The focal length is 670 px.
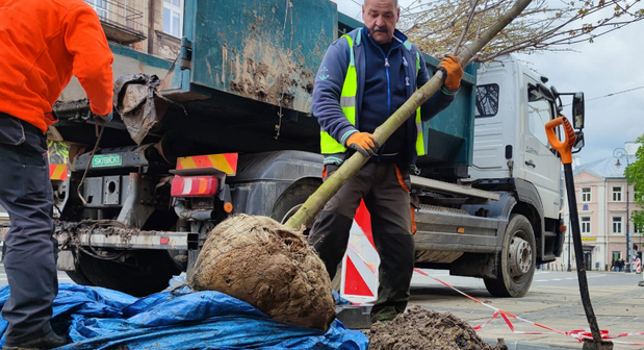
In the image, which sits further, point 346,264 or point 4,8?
point 346,264

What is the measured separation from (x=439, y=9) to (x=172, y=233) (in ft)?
14.8

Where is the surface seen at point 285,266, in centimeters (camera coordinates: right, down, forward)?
(-16, 39, 289)

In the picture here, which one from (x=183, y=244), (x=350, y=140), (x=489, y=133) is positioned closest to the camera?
(x=350, y=140)

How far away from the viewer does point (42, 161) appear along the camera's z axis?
3.29 m

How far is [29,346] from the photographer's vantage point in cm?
308

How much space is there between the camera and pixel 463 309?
6.66m

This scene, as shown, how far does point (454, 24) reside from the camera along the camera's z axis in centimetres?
632

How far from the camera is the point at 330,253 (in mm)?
3959

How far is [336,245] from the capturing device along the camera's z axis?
395 centimetres

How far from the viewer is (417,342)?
2.93m

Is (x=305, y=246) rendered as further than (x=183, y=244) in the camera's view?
No

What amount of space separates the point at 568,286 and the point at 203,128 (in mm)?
10383

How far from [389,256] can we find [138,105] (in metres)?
2.14

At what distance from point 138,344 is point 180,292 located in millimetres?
671

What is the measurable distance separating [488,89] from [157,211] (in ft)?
16.7

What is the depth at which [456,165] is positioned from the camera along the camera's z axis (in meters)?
8.06

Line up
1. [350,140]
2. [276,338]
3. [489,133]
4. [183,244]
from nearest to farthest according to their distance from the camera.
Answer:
1. [276,338]
2. [350,140]
3. [183,244]
4. [489,133]

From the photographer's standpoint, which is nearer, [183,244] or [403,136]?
[403,136]

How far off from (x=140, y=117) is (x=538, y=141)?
6.26 meters

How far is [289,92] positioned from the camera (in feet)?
17.1

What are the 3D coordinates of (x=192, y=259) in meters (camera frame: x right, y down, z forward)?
(-0.93, 0.62, 4.94)

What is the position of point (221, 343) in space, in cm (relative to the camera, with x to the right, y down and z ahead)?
(-44, 73, 293)
